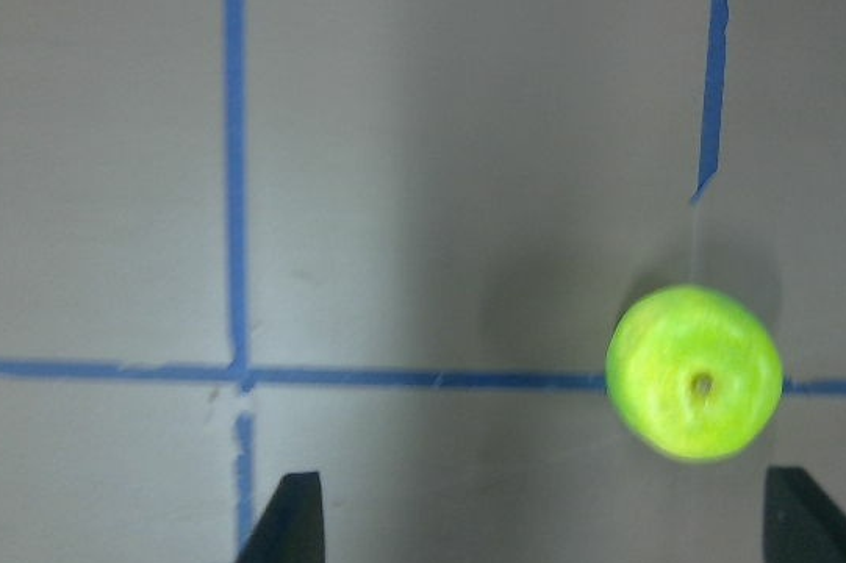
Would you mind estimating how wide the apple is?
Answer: about 7.8 centimetres
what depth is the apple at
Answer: about 32.5 centimetres
